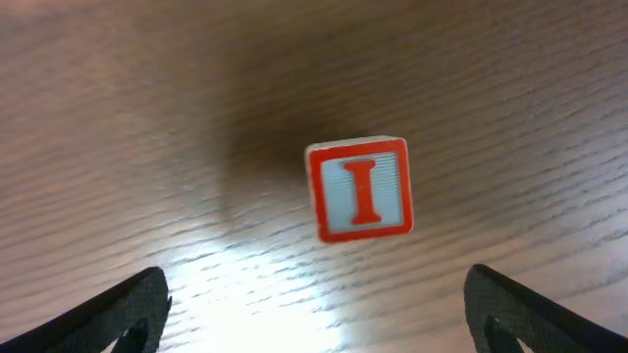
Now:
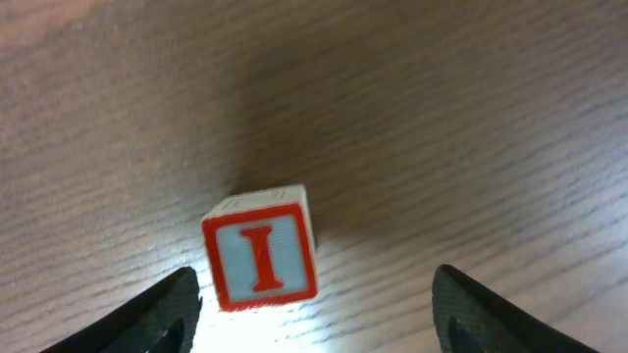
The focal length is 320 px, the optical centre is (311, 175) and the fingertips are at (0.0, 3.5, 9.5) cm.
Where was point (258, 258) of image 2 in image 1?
[359, 191]
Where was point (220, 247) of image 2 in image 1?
[324, 179]
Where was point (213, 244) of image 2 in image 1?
[317, 176]
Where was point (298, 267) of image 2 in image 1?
[396, 202]
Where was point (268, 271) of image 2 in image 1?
[368, 204]
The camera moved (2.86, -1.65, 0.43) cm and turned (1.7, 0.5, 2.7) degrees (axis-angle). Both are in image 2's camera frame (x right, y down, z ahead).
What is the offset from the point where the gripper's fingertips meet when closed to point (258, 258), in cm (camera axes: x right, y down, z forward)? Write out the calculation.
In image 1: (359, 191)
Lens distortion: small
With the camera's turn undone = (359, 191) rotated by (-1.7, -0.5, -2.7) degrees = (357, 198)
Shift in x = 357 - 258 = 99 px
Pixels from centre = 357 - 311 = 46 px
Depth = (focal length * move right - pixels from centre * move ahead) / shift = (320 * 2.86 - 46 * 0.43) / 99 = (915.2 - 19.78) / 99 = 895.42 / 99 = 9.0 cm
Right of the camera = (x - centre x) * depth / focal length = (258 - 311) * 9.0 / 320 = -1.5 cm
Down from the camera = (y - centre y) * depth / focal length = (258 - 175) * 9.0 / 320 = 2.3 cm
From the fingertips = (right, down, depth) - fingertips = (-1.5, 2.3, 9.0) - (0.0, 3.5, 9.5) = (-1.5, -1.2, -0.5) cm
Between the fingers? maybe
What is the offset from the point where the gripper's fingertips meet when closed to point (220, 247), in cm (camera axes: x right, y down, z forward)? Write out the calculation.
In image 1: (324, 179)
Lens distortion: small
With the camera's turn undone = (324, 179) rotated by (-1.7, -0.5, -2.7) degrees = (322, 188)
Shift in x = 322 - 220 = 102 px
Pixels from centre = 322 - 311 = 11 px
Depth = (focal length * move right - pixels from centre * move ahead) / shift = (320 * 2.86 - 11 * 0.43) / 102 = (915.2 - 4.73) / 102 = 910.47 / 102 = 8.9 cm
Right of the camera = (x - centre x) * depth / focal length = (220 - 311) * 8.9 / 320 = -2.5 cm
Down from the camera = (y - centre y) * depth / focal length = (247 - 175) * 8.9 / 320 = 2.0 cm
From the fingertips = (right, down, depth) - fingertips = (-2.5, 2.0, 8.9) - (0.0, 3.5, 9.5) = (-2.5, -1.5, -0.6) cm
Between the fingers? maybe
